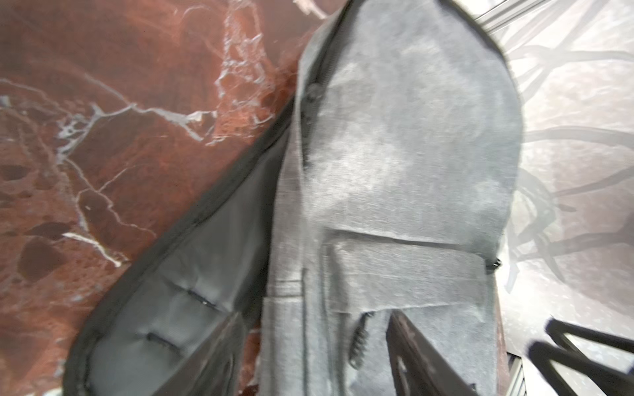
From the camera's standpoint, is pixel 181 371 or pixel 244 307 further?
pixel 244 307

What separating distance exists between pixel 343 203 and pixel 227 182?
0.08m

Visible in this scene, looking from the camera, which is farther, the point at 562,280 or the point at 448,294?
the point at 562,280

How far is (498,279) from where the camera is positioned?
21.45 inches

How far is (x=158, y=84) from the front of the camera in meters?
0.14

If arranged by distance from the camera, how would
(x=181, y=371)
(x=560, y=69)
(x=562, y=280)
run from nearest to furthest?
1. (x=181, y=371)
2. (x=560, y=69)
3. (x=562, y=280)

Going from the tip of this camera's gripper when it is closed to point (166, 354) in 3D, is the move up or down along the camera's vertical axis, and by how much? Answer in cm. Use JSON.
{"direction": "down", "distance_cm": 3.3}

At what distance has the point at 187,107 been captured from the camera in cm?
14.3

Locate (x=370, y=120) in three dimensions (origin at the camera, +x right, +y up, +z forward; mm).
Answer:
(43, 56, 173)

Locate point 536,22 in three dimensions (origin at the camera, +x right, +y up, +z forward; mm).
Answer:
(445, 330, 446)

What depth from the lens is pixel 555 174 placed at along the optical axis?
453mm

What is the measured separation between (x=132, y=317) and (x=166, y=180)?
0.07 meters

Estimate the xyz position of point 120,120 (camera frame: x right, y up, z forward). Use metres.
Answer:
(-0.108, 0.040, 0.123)

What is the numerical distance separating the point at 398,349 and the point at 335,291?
72 millimetres

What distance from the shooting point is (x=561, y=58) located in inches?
16.85

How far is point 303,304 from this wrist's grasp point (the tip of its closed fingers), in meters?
0.04

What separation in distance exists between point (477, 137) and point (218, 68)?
0.25 m

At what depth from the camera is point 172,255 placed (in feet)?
0.43

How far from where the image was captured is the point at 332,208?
16.2cm

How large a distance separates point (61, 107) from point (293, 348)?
0.17 m

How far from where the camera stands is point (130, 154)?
0.12m

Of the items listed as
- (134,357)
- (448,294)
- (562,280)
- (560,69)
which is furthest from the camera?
(562,280)

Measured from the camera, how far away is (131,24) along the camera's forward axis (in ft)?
0.42

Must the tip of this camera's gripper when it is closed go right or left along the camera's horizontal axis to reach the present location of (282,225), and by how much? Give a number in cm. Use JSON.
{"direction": "left", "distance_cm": 2.1}

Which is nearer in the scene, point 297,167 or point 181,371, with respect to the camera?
point 181,371

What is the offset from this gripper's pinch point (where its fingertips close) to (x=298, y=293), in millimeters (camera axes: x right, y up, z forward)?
(-11, -6, 43)
